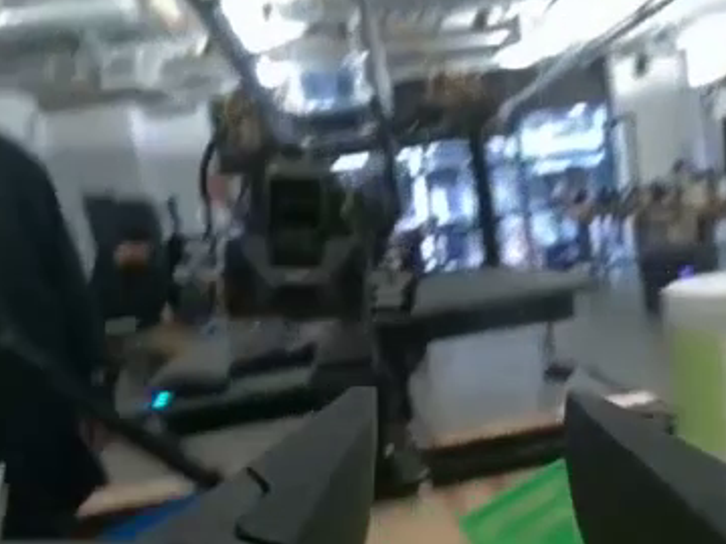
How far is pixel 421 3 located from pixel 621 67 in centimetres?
151.2

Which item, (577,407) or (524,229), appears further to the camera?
(524,229)

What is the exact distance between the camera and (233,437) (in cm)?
101.2

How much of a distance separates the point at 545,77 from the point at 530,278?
3.943 m

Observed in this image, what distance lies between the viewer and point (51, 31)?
13.626 ft

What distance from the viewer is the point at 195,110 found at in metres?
4.345

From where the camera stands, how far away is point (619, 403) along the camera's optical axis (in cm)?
82.7

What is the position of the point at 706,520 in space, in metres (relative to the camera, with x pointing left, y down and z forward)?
(-0.033, 0.024, 0.060)

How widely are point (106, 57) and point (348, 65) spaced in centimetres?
155.0

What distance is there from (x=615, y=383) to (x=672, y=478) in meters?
3.628

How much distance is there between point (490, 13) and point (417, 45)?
0.564m

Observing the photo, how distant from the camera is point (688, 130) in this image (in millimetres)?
4623

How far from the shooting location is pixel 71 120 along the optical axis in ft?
13.901

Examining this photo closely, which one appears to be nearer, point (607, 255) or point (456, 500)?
point (456, 500)

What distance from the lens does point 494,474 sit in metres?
0.708

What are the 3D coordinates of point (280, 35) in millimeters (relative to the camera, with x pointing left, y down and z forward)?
(547, -1604, 4602)

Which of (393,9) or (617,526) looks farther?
(393,9)

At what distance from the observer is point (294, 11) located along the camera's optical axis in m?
4.573

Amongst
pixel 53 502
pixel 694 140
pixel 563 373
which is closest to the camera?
pixel 53 502

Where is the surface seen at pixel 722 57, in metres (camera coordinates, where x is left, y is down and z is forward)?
(-2.570, -1.529, 4.511)

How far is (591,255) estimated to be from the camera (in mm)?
4827

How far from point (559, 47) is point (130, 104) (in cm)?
294.3

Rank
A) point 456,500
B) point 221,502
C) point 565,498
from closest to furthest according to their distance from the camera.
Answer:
point 221,502 → point 565,498 → point 456,500
